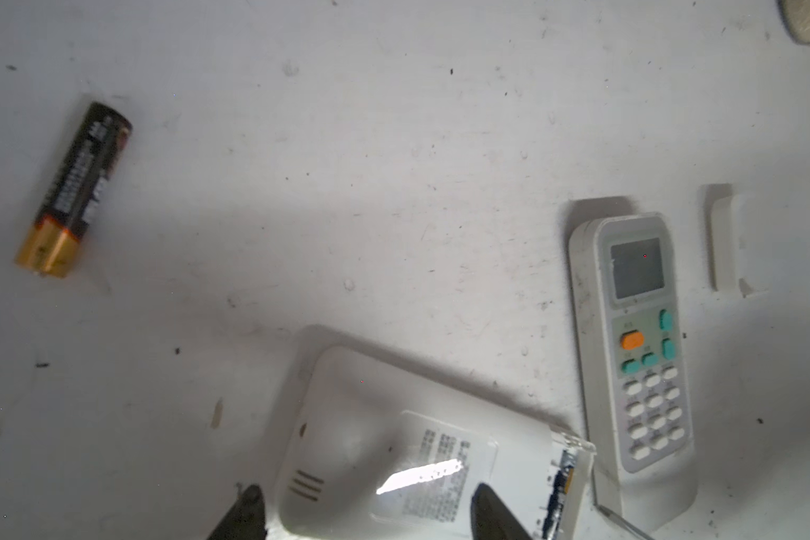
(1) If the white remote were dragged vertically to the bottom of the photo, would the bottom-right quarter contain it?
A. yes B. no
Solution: A.
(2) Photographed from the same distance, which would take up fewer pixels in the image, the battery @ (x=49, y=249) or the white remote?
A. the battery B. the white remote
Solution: A.
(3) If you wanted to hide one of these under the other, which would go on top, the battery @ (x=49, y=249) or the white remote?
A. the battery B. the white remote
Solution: B.
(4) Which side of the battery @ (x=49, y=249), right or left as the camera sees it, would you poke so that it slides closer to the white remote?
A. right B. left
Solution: B.
